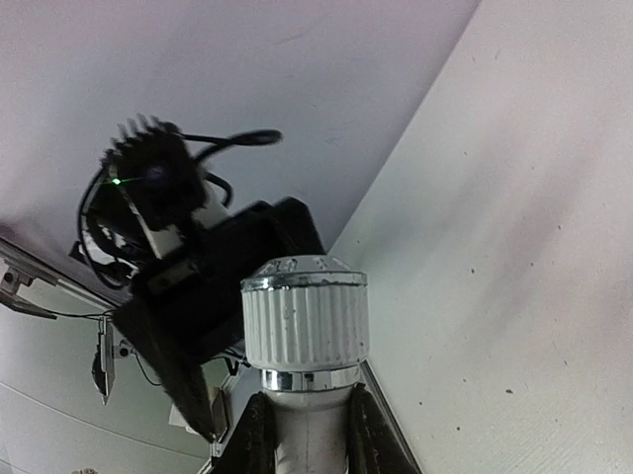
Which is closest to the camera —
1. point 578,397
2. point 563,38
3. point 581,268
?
point 578,397

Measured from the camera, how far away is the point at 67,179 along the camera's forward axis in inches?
22.42

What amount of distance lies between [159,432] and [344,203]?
1.477m

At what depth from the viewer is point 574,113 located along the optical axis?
0.293 meters

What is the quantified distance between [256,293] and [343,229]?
0.664m

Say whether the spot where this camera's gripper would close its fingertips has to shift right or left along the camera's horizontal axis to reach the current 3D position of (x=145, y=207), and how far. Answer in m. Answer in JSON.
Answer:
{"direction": "left", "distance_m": 0.078}

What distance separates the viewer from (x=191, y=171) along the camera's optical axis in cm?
14.9

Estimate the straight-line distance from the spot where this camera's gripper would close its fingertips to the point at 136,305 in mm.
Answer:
111

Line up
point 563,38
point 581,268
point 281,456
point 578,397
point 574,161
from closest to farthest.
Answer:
point 281,456
point 578,397
point 581,268
point 574,161
point 563,38

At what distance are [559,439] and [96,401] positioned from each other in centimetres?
170.6

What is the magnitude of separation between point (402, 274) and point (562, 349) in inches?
10.68

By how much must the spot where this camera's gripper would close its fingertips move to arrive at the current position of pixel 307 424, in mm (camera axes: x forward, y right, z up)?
(-14, -3, 2)

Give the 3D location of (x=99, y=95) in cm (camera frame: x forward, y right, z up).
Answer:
(52.6, -39.9, 27.1)

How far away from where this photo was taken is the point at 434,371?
1.143 feet

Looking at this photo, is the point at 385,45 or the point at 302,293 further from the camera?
the point at 385,45

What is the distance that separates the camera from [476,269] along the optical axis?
1.178ft

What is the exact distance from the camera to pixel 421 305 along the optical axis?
416mm

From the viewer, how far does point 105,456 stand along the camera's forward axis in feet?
4.533

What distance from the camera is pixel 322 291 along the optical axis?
0.083m

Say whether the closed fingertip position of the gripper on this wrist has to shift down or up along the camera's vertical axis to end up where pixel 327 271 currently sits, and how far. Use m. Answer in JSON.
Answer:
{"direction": "up", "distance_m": 0.043}

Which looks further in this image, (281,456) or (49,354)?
(49,354)

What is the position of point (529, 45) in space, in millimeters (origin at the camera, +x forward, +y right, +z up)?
(392, 340, 296)

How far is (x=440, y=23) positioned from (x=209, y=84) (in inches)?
19.91

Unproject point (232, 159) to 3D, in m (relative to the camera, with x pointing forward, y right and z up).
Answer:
(0.635, -0.147, 0.151)

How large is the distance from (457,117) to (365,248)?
0.279 meters

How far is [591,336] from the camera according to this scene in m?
0.206
